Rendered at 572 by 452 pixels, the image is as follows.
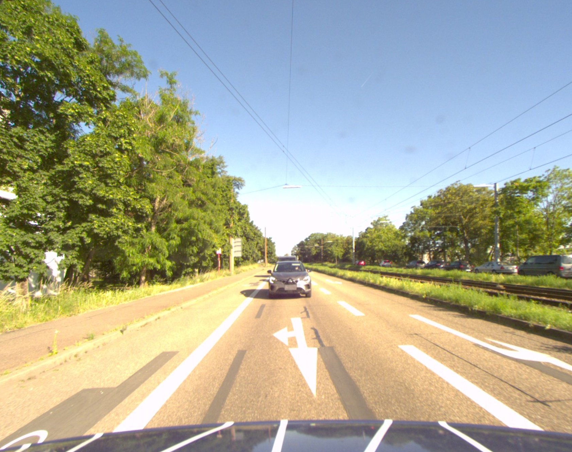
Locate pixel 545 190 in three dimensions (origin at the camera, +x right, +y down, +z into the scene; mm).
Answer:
(29688, -3795, 36204)

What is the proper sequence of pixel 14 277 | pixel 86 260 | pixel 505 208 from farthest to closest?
1. pixel 505 208
2. pixel 86 260
3. pixel 14 277

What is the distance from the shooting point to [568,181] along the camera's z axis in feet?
118

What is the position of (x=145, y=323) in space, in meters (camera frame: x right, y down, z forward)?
(-3.79, 2.65, 7.99)

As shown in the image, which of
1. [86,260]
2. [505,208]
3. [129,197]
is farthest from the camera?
[505,208]

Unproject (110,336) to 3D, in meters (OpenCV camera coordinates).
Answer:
(-3.88, 2.46, 6.53)

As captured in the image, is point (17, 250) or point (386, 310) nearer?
point (386, 310)

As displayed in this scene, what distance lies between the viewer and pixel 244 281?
26351mm

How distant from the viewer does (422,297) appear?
11296 millimetres

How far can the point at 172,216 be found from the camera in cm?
2261

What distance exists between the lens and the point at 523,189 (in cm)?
3554

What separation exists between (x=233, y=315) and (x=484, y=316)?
23.1 feet

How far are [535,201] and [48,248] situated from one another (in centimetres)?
4656

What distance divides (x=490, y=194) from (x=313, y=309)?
149ft

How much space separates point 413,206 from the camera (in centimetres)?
5519

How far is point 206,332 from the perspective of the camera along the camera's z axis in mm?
7189

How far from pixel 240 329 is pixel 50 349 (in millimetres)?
3853

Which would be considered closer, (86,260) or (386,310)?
(386,310)

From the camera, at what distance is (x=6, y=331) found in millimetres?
6959

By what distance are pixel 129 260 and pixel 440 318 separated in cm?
1499

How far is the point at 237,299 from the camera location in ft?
44.9

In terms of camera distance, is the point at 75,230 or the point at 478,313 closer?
the point at 478,313

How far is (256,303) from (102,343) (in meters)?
6.82
